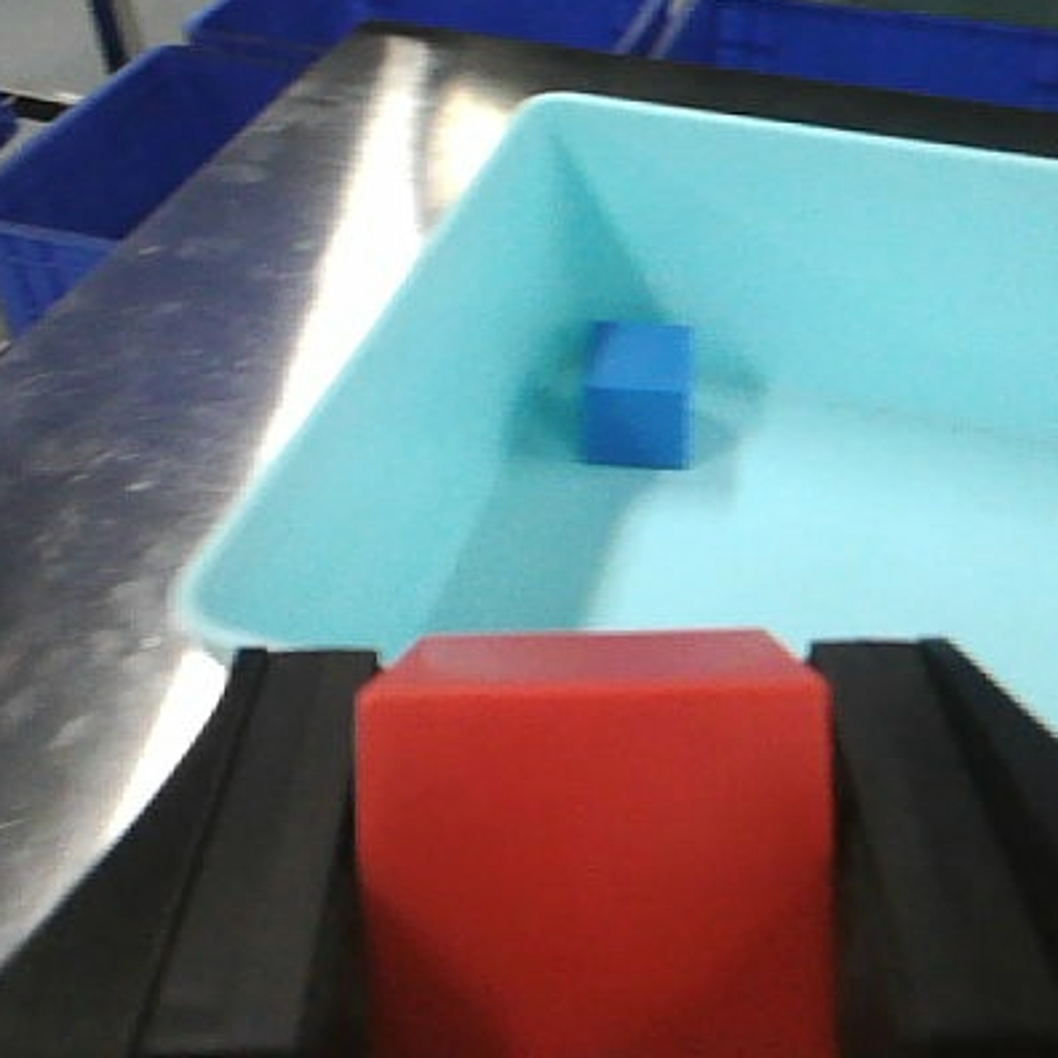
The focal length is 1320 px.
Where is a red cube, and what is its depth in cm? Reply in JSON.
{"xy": [597, 810], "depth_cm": 9.0}
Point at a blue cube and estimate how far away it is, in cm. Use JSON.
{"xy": [637, 391], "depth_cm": 40.7}
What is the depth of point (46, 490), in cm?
43.1
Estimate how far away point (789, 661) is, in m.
0.10
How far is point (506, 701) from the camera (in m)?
0.09
